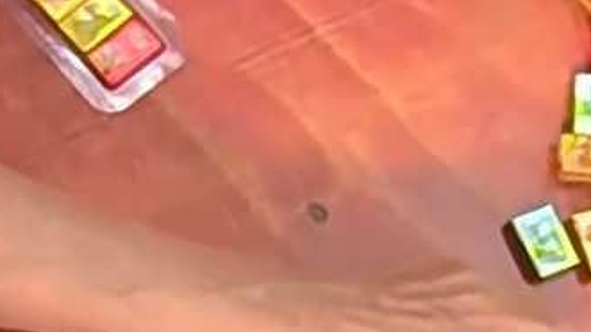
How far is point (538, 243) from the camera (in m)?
0.39
